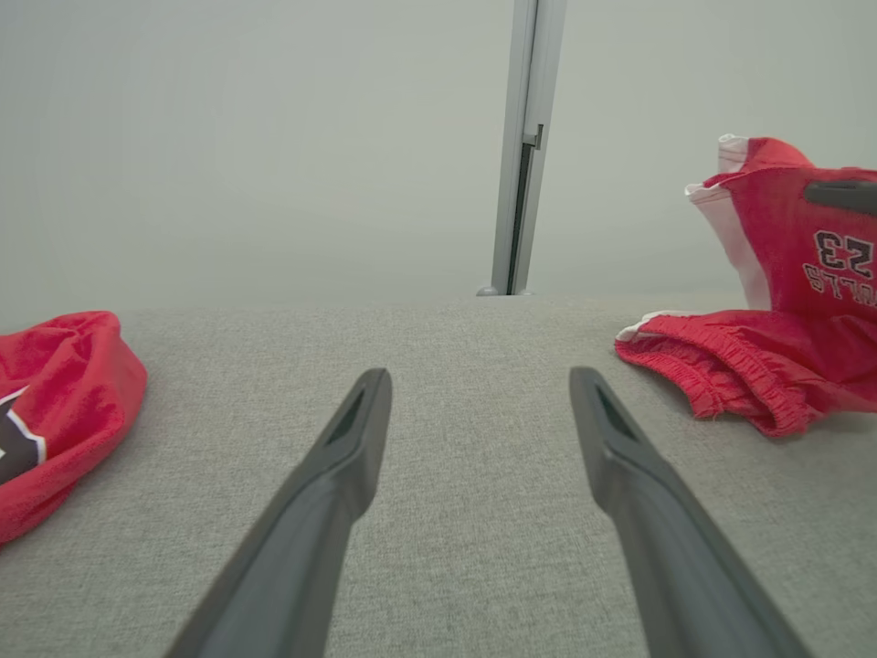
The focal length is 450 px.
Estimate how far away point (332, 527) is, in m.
0.069
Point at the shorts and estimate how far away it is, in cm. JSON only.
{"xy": [847, 310], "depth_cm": 26.6}
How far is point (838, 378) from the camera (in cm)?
26.9
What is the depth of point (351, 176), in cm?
64.7
